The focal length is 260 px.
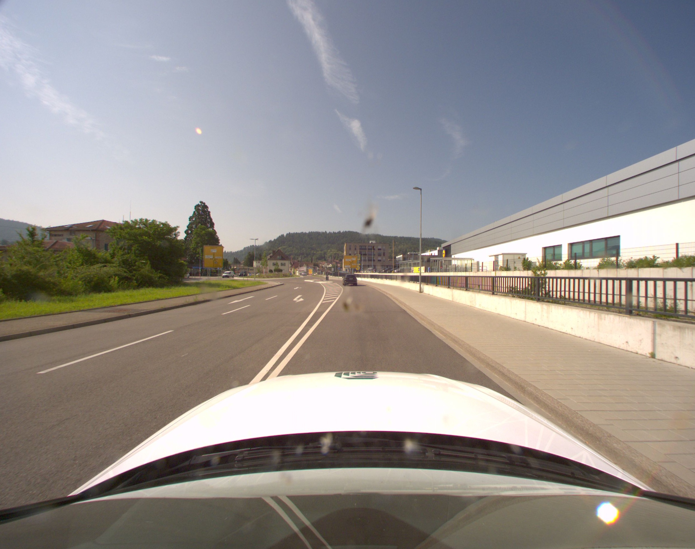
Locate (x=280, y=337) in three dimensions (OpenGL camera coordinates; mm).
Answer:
(-1756, -1553, -6305)

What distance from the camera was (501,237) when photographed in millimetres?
33912

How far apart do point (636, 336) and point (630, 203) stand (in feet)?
62.9

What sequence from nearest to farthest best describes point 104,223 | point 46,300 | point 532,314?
point 532,314 < point 46,300 < point 104,223

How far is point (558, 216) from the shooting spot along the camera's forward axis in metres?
23.6

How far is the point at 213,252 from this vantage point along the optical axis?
43.2m

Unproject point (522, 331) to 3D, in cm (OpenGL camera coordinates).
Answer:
(411, -140, -627)

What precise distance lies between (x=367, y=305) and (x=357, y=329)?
587cm

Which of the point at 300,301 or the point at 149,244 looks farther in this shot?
the point at 149,244

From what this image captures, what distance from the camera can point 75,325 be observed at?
807cm

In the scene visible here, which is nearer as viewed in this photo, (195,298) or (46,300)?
(46,300)

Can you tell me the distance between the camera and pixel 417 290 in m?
22.4

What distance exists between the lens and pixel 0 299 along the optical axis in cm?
1045

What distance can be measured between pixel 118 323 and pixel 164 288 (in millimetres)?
16762

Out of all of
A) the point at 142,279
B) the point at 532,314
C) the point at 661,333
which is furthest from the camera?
the point at 142,279

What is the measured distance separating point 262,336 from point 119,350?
9.27ft

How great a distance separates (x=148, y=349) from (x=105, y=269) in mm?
15823

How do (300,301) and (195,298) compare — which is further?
(195,298)

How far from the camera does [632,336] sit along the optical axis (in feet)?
15.2

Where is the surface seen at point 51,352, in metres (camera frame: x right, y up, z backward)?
(-6.29, -1.64, -5.43)

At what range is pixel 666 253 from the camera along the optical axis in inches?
601

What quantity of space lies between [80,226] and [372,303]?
60195mm

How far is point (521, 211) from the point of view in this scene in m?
29.1
